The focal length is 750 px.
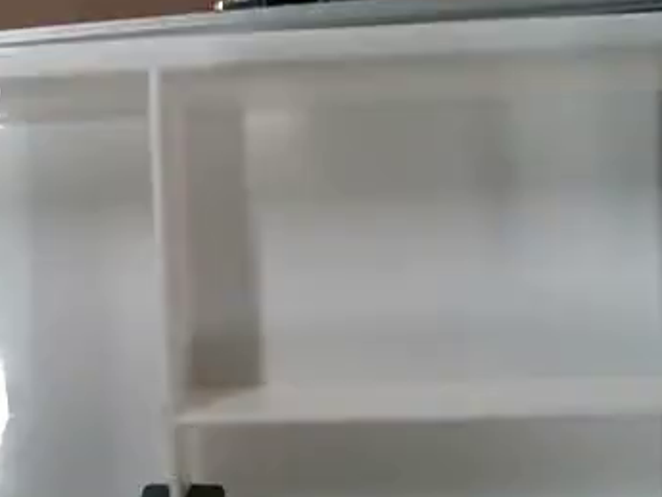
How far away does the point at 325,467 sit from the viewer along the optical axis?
0.607ft

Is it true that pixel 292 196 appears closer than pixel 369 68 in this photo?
No

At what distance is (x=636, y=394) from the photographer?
19.4 cm

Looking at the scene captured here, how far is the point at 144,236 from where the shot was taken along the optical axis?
176mm

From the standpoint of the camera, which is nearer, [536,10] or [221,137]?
[536,10]

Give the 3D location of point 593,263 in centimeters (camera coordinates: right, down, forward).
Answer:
(6.5, 0.4, 19.6)

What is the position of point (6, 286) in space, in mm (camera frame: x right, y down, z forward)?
(-77, 9, 170)

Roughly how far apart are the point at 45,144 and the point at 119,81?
0.04 metres

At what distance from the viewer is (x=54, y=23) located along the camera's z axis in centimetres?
26.7

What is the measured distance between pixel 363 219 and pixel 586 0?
0.07m

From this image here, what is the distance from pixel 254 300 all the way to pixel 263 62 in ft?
0.20

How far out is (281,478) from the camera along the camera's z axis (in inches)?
7.20

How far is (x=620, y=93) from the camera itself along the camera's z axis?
19.2 centimetres

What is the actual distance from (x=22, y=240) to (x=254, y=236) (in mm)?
56

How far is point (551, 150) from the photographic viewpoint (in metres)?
0.19

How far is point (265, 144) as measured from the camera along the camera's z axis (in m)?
0.18

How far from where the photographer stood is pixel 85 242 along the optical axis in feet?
0.57

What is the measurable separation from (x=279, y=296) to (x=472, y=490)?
0.07 metres

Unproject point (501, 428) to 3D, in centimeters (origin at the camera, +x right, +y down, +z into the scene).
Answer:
(4.2, 4.6, 19.3)

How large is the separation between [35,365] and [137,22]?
8.3 centimetres
